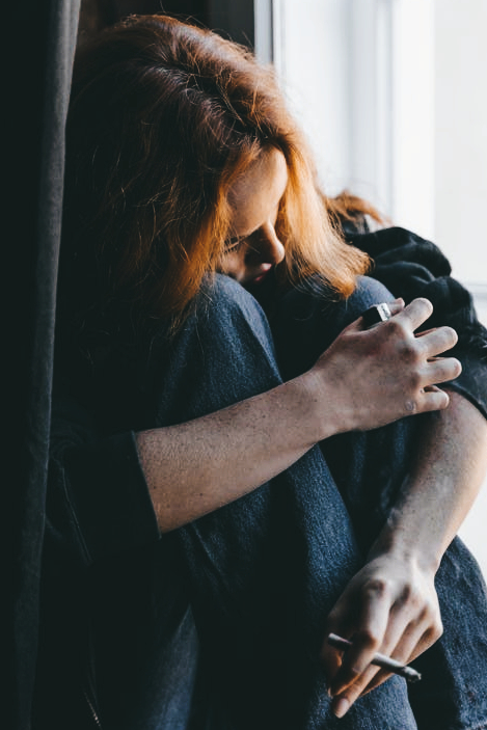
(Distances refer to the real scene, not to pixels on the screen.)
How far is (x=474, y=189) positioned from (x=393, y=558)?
2.25 ft

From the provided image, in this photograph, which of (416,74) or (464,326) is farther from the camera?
(416,74)

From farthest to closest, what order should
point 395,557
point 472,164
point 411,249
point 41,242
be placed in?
1. point 472,164
2. point 411,249
3. point 395,557
4. point 41,242

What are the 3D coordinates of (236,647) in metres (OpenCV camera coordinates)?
(-0.01, 0.28, 0.91)

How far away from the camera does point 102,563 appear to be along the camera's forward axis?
963mm

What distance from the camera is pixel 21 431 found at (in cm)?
76

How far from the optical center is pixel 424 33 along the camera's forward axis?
1340mm

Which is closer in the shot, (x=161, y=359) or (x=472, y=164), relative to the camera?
(x=161, y=359)

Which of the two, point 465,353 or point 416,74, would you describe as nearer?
point 465,353

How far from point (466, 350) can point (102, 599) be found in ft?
1.56

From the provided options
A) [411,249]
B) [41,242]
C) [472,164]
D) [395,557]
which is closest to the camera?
[41,242]

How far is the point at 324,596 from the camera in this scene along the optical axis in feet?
2.84

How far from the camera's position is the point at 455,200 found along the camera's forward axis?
137 centimetres

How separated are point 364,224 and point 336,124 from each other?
24 centimetres

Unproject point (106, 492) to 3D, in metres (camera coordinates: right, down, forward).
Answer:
(-0.13, 0.12, 0.86)

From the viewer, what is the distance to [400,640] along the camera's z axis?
839 mm

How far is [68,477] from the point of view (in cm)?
87

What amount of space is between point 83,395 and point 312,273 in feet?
0.96

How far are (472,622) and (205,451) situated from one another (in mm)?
333

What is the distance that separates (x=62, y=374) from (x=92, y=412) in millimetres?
58

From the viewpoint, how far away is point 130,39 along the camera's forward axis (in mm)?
1001

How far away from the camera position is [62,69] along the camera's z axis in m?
0.70

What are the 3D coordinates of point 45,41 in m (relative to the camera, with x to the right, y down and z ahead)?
(-0.15, -0.24, 0.69)
